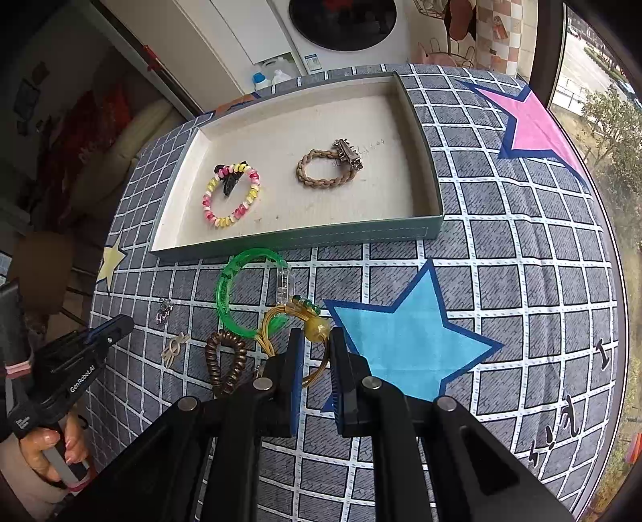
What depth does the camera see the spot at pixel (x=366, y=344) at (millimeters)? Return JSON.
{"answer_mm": 172}
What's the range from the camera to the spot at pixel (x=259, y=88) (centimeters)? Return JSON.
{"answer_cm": 100.8}
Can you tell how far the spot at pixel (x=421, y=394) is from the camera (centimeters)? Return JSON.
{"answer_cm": 14.8}
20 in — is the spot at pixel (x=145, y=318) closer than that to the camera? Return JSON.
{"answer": true}
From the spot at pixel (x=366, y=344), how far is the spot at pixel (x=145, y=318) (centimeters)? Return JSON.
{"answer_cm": 26.7}
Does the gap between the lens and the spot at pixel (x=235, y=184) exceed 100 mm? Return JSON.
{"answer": true}
